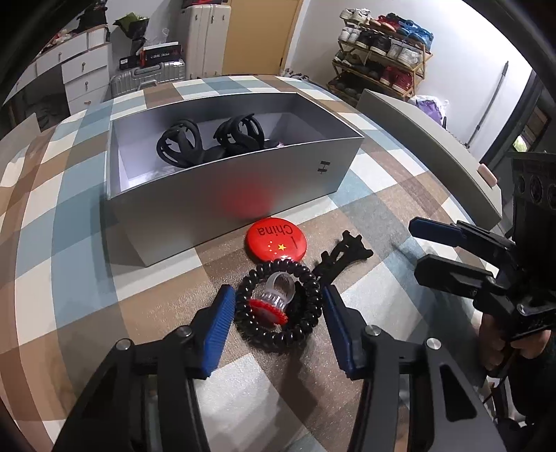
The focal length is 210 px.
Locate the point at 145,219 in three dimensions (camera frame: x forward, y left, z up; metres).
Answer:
(0.093, 0.067, 0.009)

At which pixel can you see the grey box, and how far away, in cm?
(226, 195), 11.8 cm

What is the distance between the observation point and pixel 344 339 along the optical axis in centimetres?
7.4

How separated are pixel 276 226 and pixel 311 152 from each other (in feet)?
0.190

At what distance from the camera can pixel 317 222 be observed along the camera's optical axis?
0.570ft

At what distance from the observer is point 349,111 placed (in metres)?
0.371

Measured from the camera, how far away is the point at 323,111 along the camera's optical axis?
171 mm

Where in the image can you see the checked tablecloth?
(70,278)

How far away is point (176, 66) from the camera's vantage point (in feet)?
2.720

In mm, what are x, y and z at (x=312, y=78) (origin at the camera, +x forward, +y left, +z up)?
(1714, -344, 1622)

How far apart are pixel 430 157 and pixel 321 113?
1.020 feet

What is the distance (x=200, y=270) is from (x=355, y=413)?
0.138m

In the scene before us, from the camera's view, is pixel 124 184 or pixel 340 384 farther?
pixel 124 184

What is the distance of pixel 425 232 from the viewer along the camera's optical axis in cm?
15.8

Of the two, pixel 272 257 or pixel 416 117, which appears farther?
pixel 416 117

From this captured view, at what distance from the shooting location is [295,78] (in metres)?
1.581

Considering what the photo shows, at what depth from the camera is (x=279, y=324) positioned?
110mm

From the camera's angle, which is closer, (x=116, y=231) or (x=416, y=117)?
(x=116, y=231)

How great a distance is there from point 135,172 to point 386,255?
23.6 centimetres

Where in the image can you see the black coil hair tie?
(278,306)
